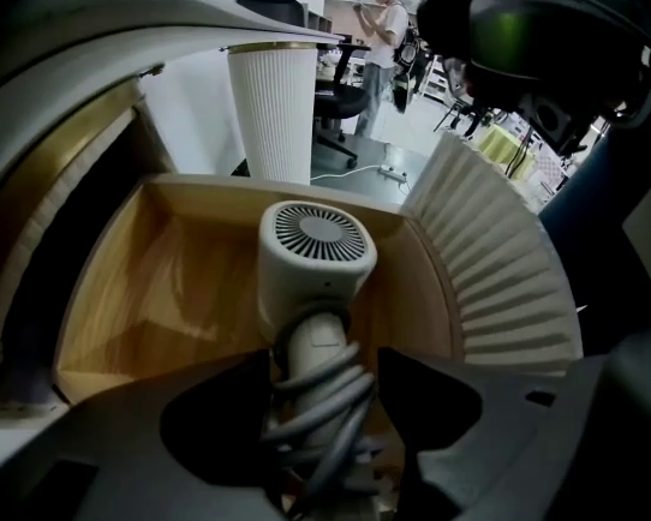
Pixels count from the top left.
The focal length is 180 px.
**Question:** What's the range from the camera to the spot at <383, 192>?
A: 157 cm
B: 102 cm
C: 66 cm
**Answer:** B

**Question:** For this image, is the camera closer to the ribbed white column seen at <273, 111> or not, when compared with the spot at <370, 137>?
A: Yes
B: No
**Answer:** A

**Question:** Length of the straight line joining the spot at <386, 187> and the ribbed white column seen at <273, 111>?
A: 78 cm
B: 163 cm
**Answer:** A

